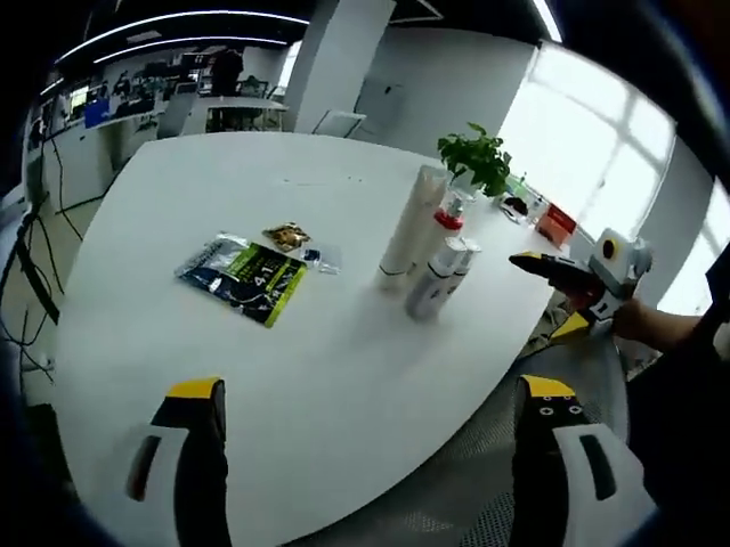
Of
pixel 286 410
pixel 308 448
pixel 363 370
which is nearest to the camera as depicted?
pixel 308 448

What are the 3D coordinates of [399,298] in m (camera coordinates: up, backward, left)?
(-0.038, -0.359, -0.044)

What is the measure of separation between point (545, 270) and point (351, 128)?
1490 millimetres

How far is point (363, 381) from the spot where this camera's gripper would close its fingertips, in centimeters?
13.5

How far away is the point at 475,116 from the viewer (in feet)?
7.004

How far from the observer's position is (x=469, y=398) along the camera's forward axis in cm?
25.9

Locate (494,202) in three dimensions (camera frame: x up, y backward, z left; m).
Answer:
(0.397, -1.192, -0.697)

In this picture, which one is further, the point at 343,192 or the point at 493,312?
the point at 343,192

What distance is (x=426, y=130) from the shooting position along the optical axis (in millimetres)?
2632

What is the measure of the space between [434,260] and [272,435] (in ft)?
0.856

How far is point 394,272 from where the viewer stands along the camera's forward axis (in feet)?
1.113

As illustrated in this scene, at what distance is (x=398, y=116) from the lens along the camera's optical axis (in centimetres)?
283.1

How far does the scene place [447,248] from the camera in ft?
0.892

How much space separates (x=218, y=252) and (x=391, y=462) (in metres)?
0.342

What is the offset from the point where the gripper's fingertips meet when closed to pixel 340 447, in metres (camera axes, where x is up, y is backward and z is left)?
(-0.111, -0.055, 0.025)

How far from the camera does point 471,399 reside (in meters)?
0.258

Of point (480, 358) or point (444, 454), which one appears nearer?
point (444, 454)

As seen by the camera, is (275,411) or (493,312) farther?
(493,312)

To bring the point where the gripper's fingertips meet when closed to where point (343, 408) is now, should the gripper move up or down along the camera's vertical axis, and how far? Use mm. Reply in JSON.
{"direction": "down", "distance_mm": 84}

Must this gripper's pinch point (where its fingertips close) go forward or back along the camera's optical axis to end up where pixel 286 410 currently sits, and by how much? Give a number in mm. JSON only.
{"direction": "forward", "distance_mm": 66}

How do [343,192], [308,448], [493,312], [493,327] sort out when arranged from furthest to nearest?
[343,192], [493,312], [493,327], [308,448]

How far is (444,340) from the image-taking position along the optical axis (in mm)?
323

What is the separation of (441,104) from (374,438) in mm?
3234

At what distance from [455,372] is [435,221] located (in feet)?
0.669

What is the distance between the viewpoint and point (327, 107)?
2434 mm

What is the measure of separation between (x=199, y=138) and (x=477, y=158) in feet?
3.735

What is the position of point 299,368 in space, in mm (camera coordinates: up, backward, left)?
(-99, -228, 73)
